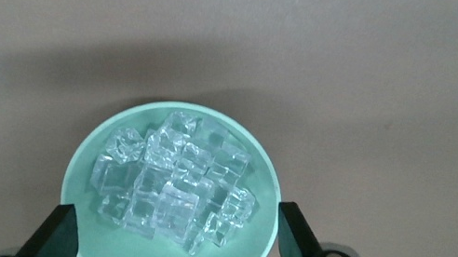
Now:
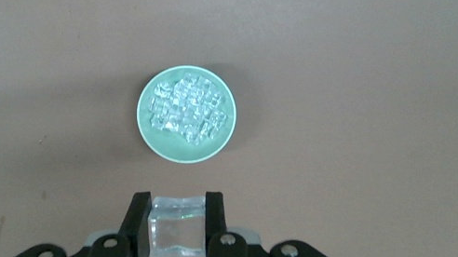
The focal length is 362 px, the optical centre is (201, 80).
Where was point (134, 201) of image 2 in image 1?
on the gripper
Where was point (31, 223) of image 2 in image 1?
out of view
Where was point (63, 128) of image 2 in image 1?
out of view
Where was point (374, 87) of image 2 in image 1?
out of view
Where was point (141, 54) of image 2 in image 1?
[83, 67]
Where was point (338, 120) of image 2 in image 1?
out of view
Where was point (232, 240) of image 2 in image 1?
on the gripper
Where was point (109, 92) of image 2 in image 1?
[20, 141]
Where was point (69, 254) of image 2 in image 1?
on the gripper
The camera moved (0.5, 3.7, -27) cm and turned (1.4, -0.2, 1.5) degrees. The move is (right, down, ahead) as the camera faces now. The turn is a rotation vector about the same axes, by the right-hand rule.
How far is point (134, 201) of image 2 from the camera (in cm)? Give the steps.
Match in image 1: it moves with the camera, so can't triangulate
Depth by eye ≈ 14.8 cm
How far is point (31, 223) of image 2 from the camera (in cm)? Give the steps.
Match in image 1: out of view, so can't triangulate
Depth by eye ≈ 56.0 cm
